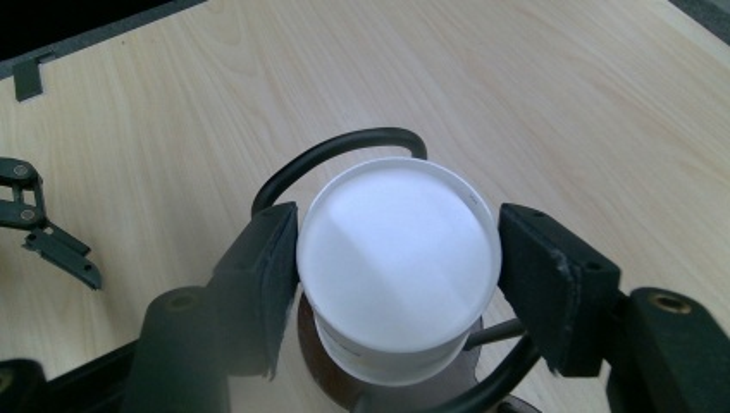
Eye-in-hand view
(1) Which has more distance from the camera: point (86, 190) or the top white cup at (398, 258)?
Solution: Point (86, 190).
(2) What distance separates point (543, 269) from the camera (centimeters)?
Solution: Around 7.7 cm.
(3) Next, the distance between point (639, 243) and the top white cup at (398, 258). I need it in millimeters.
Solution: Around 230 mm.
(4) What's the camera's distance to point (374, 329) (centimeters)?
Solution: Around 7.9 cm.
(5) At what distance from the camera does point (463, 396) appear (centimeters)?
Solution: Around 7.9 cm.
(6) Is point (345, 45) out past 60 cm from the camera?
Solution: No.
